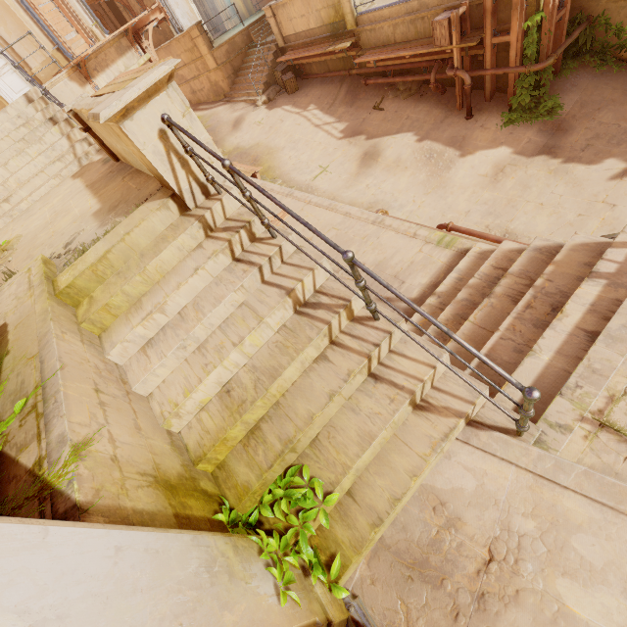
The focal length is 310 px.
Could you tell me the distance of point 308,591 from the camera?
2.37 metres

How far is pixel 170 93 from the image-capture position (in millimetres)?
3379

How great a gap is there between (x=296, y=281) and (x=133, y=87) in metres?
2.50

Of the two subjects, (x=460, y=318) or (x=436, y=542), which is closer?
(x=436, y=542)

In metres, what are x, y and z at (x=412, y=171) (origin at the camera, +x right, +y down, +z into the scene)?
(3.25, -4.63, 10.26)

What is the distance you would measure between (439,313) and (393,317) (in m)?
2.45

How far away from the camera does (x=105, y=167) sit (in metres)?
7.07

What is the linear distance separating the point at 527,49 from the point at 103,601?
1258cm

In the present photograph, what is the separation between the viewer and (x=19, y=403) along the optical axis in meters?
2.37

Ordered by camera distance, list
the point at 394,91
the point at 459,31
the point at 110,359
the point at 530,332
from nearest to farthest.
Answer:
the point at 110,359 < the point at 530,332 < the point at 459,31 < the point at 394,91

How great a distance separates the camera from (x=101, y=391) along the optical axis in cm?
274

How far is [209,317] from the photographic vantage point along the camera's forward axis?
340cm

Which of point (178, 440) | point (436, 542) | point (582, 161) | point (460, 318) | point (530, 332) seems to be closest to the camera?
point (436, 542)

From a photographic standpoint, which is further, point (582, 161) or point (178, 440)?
point (582, 161)

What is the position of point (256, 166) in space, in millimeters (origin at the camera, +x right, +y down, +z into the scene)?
(-2434, -6261, 13312)

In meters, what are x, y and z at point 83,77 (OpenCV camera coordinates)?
(-7.56, -7.75, 10.31)

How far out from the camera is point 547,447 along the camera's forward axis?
9.17 feet

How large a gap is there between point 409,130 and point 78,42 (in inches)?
534

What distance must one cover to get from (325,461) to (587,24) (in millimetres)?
13224

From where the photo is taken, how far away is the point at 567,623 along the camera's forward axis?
2.10 m

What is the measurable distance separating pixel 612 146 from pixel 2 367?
1277 cm

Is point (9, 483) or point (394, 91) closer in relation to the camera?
point (9, 483)

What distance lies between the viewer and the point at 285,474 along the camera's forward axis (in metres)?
2.97
